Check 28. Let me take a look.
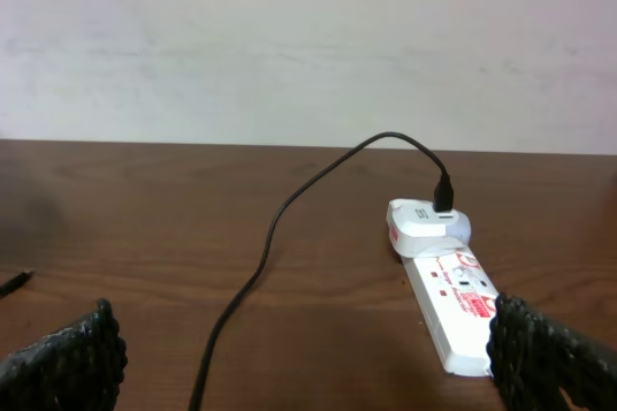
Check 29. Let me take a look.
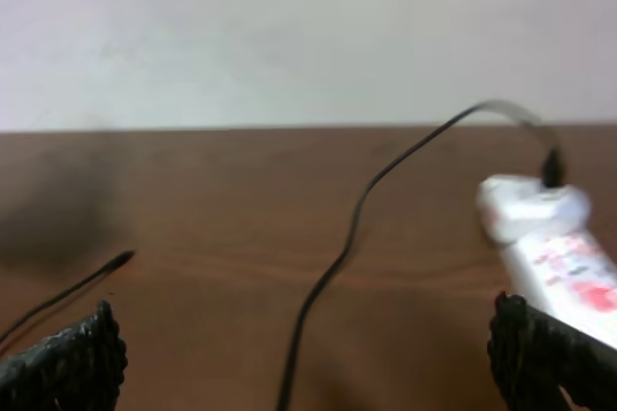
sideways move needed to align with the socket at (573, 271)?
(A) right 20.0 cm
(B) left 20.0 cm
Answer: A
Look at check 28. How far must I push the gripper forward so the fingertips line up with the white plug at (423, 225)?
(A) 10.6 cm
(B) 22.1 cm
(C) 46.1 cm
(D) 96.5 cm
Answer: B
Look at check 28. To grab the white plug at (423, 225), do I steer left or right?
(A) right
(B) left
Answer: A
